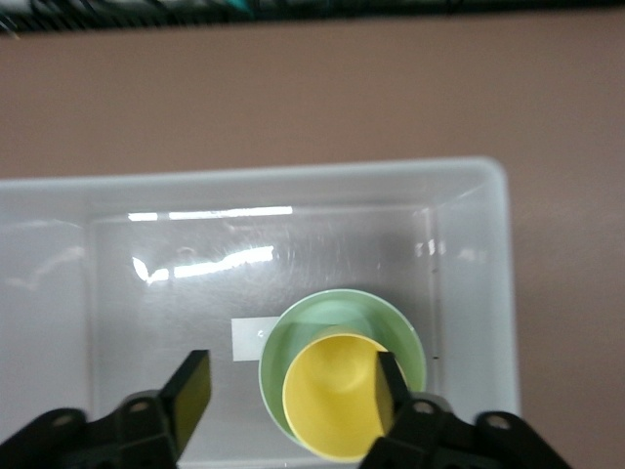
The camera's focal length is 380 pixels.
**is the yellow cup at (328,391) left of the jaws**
no

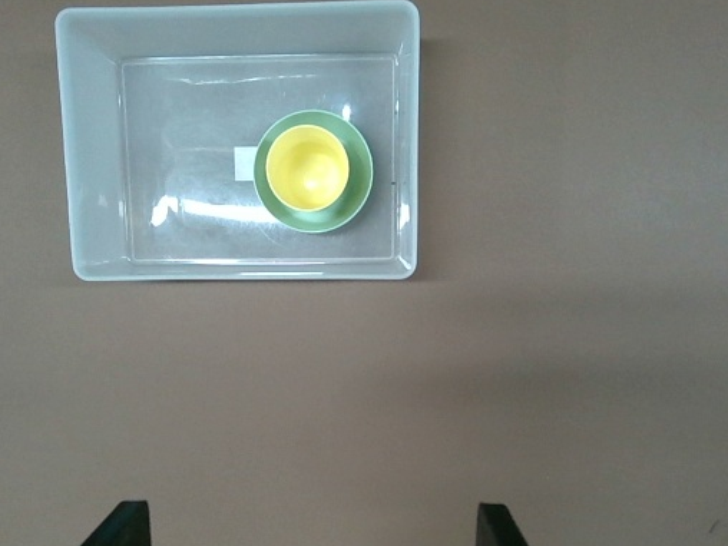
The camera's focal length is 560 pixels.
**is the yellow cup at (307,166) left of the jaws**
yes

